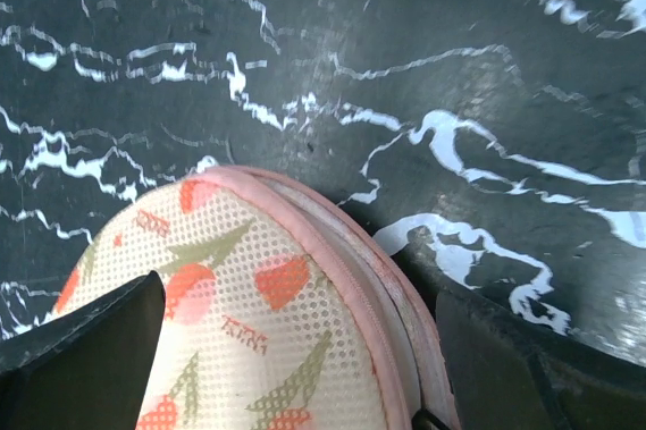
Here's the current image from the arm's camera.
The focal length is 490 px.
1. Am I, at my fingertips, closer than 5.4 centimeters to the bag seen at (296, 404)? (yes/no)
Yes
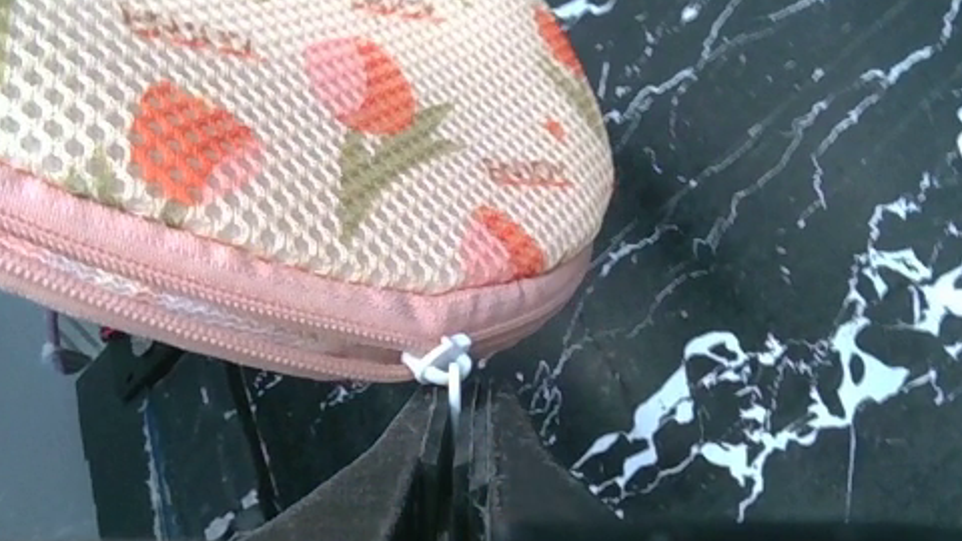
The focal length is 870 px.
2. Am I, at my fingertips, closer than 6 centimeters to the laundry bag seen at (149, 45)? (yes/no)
No
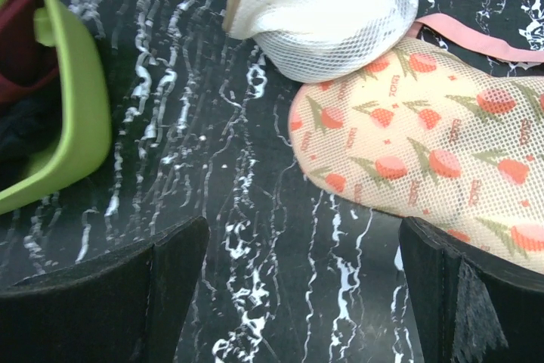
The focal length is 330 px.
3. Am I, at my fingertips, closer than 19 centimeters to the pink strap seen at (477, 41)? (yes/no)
No
